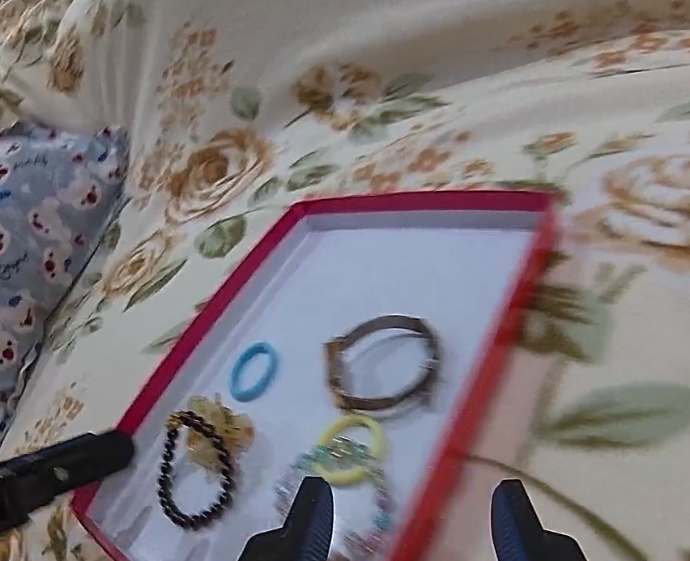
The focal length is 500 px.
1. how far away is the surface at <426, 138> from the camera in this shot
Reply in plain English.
The distance from the camera to the surface at <426, 138> is 43.1 cm.
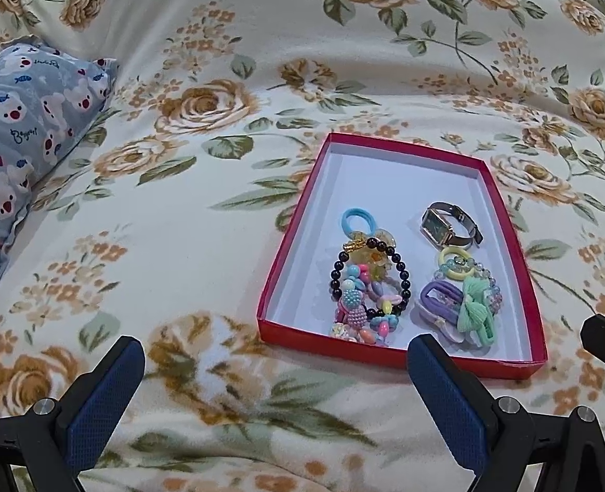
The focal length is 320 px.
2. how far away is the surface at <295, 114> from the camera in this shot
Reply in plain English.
The distance from the camera to the surface at <295, 114> is 50.2 cm.
